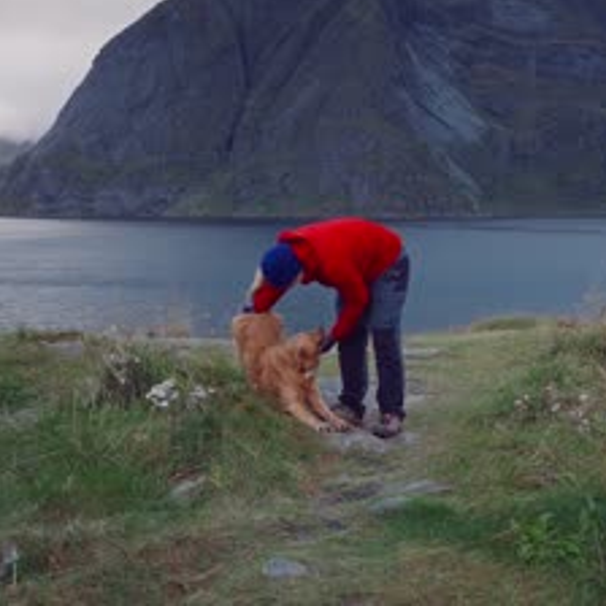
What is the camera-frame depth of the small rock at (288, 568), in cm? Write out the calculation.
Edges: (262, 568), (308, 568)
Actual size across the view ≈ 23.9 cm
Apparent size = 308 - 262 = 46 px
Focal length ≈ 920 px
Depth = focal length * actual size / apparent size = 920 * 23.9 / 46 = 478.0 cm
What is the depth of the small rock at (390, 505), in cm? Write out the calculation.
Edges: (368, 509), (412, 499)
Actual size across the view ≈ 27.1 cm
Apparent size = sqrt((412 - 368)^2 + (509 - 499)^2) = 45 px
Depth = focal length * actual size / apparent size = 920 * 27.1 / 45 = 554.0 cm
